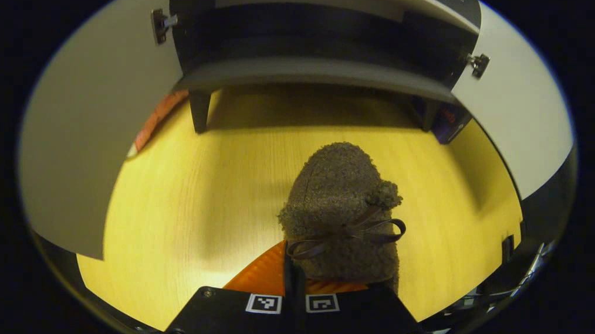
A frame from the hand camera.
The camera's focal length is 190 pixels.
Operator: how far away is the surface at 145,149 from the camera in this shot
Measure in mm.
Robot: approximately 292 mm
Operator: Which sits closer to the camera, the surface at 293,166 or the surface at 252,230, in this frame?
Robot: the surface at 252,230
Operator: How far is the yellow wooden floor at 195,205 from me, looking through this camera in mm?
Robot: approximately 244 mm
Operator: please estimate depth for the surface at 144,174
Measure in mm.
Robot: approximately 262 mm
Operator: Which one is more distant from the lens: the surface at 208,204 or the surface at 254,148?
Robot: the surface at 254,148
Operator: Looking at this photo, what's the depth of the surface at 418,64 in mm?
Robot: approximately 315 mm
